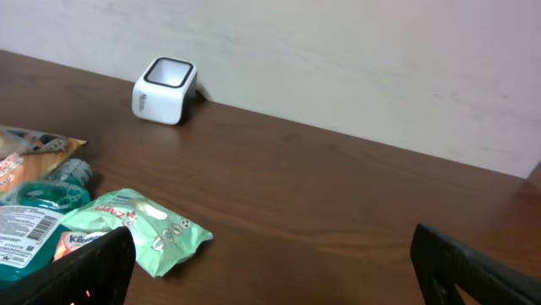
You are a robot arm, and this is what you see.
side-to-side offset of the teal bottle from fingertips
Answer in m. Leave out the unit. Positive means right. -0.21
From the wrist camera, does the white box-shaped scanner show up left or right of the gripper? left
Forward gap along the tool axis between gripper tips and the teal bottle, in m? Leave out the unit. 0.13
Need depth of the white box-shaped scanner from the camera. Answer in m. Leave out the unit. 0.46
